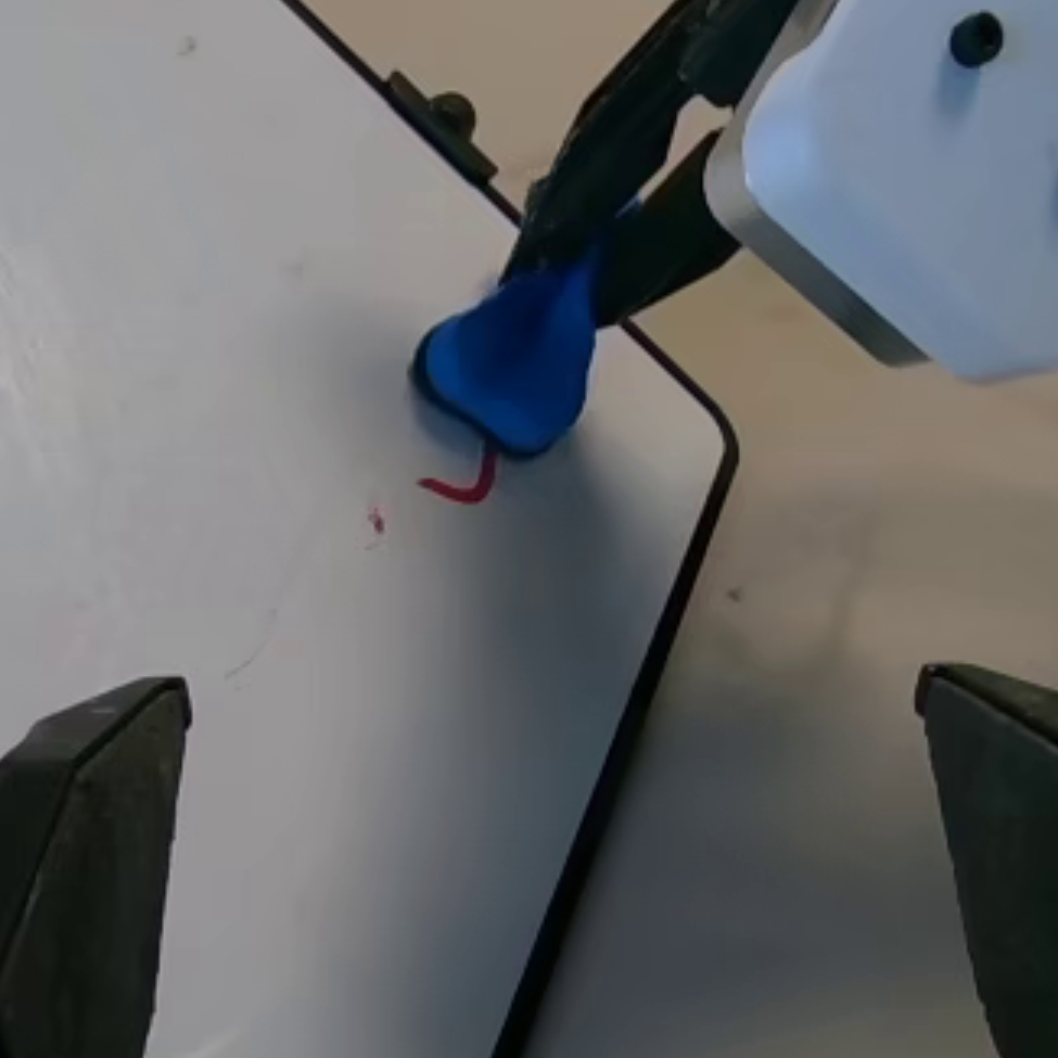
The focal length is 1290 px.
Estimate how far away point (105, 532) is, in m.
0.198
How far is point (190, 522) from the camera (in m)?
0.209
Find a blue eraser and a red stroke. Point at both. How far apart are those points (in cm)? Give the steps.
Blue eraser: pixel (506, 366), depth ≈ 26.6 cm
Red stroke: pixel (476, 489), depth ≈ 25.7 cm
Gap across the image ≈ 2.8 cm
Depth gap = 26.6 − 25.7 = 0.9 cm
Distance = √(gap across the image² + depth gap²) = √(2.8² + 0.9²) = 2.9 cm
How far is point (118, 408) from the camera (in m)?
0.210
